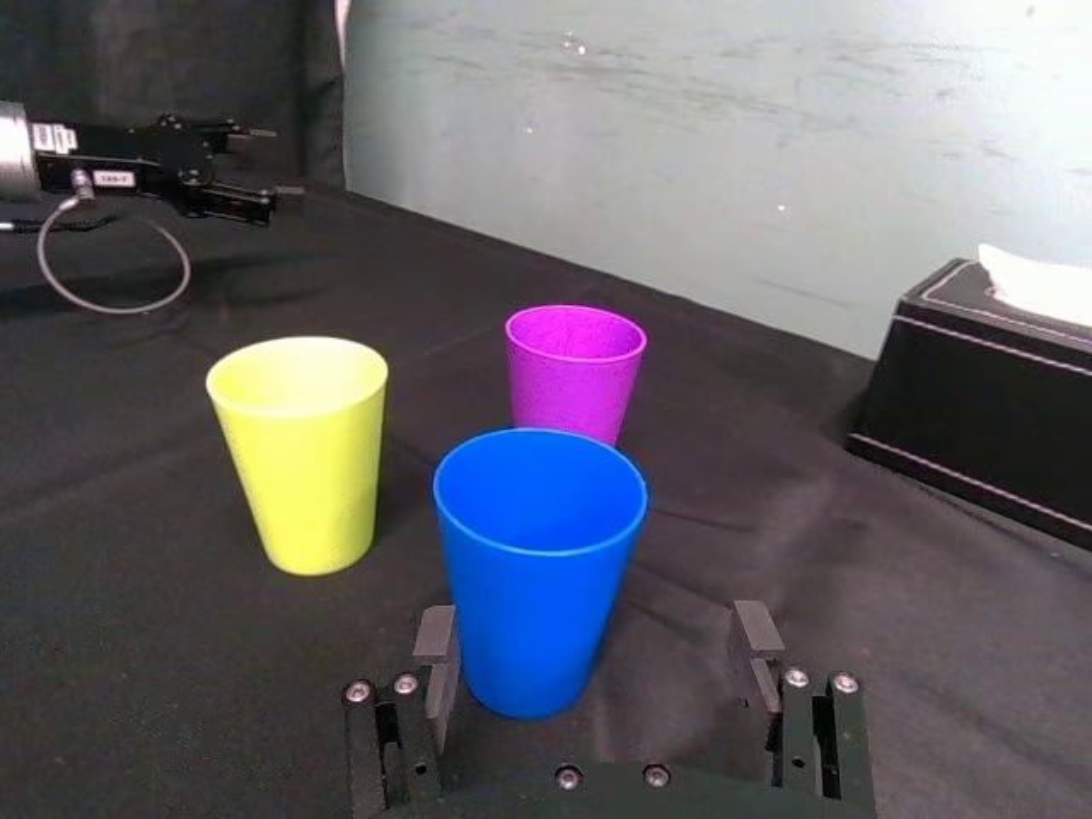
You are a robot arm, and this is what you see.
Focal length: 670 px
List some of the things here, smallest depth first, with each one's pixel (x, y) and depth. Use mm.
- yellow cup: [301, 418], 223 mm
- blue cup: [540, 528], 242 mm
- purple cup: [575, 369], 280 mm
- black tissue box: [973, 396], 338 mm

